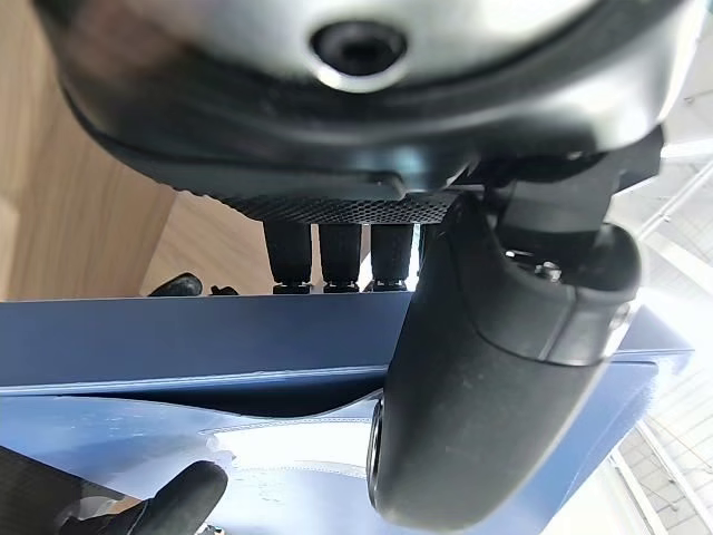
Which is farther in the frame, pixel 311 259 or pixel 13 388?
pixel 311 259

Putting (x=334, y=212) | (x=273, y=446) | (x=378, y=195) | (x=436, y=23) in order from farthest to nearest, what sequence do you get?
(x=273, y=446) → (x=334, y=212) → (x=378, y=195) → (x=436, y=23)

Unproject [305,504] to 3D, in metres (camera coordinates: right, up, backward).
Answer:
(-0.036, -0.121, -0.184)

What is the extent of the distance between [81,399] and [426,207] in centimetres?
11.8

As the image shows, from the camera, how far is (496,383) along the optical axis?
61 millimetres

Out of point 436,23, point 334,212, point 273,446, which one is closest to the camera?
point 436,23

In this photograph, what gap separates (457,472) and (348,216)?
72mm

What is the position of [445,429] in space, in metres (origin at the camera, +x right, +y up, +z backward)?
(0.016, -0.032, -0.072)

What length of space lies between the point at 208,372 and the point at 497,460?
0.08m

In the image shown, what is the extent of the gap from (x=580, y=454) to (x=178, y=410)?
158 millimetres

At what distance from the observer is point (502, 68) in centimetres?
4.2

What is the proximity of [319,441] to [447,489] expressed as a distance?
59 millimetres

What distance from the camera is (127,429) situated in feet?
0.39

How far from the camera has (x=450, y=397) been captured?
6.7 centimetres

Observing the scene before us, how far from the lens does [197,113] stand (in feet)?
0.16

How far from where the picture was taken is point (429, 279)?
67 millimetres

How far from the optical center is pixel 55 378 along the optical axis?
10.1 cm

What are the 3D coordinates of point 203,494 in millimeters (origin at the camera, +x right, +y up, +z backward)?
(-72, -91, -144)

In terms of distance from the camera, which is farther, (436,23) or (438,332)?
(438,332)

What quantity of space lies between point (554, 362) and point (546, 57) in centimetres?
4.4

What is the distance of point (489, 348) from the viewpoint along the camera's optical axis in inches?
2.28

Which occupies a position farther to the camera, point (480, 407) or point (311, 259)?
point (311, 259)

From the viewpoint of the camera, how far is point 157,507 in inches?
5.67
